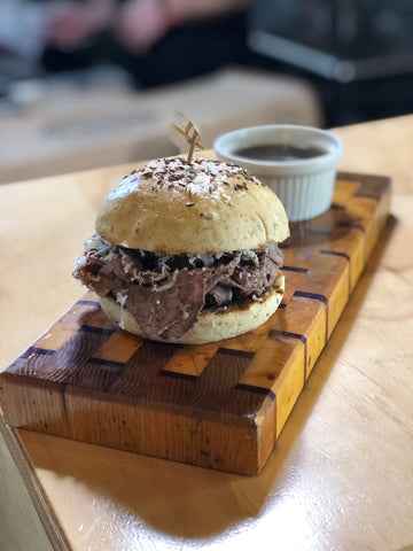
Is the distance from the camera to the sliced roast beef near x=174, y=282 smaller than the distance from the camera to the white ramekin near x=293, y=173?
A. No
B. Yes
B. Yes
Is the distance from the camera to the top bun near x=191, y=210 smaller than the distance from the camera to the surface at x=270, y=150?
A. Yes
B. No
A. Yes
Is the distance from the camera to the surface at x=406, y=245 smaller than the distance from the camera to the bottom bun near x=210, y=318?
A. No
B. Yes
A. No
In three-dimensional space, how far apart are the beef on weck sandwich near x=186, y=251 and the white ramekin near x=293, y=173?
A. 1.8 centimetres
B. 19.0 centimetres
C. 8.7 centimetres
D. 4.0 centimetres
B. 19.0 centimetres
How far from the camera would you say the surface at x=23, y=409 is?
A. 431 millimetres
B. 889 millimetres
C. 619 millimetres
C. 619 millimetres
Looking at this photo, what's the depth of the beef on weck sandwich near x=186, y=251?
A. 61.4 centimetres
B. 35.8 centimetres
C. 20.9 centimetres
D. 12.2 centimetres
A. 61.4 centimetres
